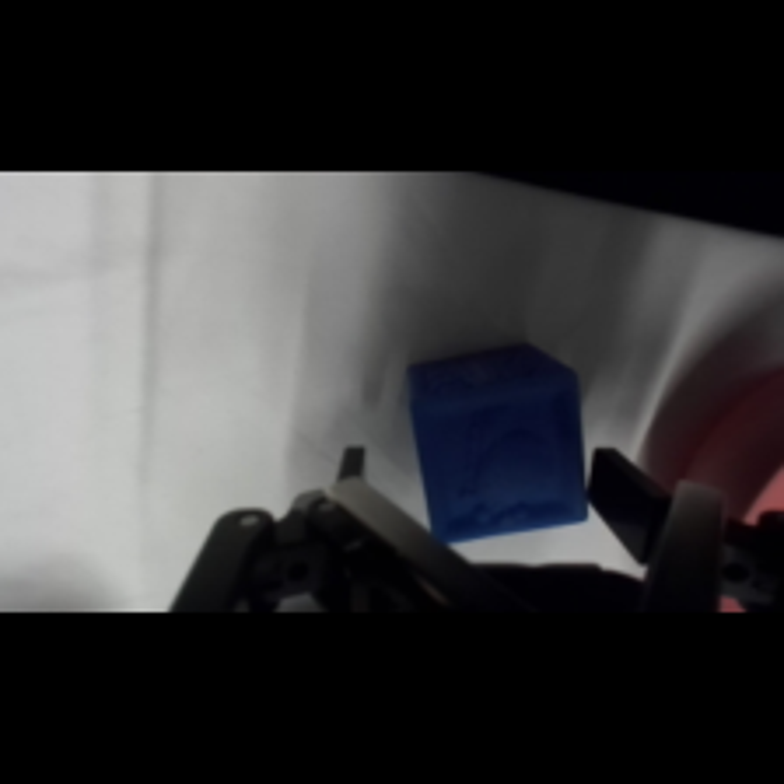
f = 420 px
### Quick check: width of the matte blue cube located at (498, 435)?
~0.053 m

### Distance of the matte blue cube located at (498, 435) from the lens?
~0.144 m

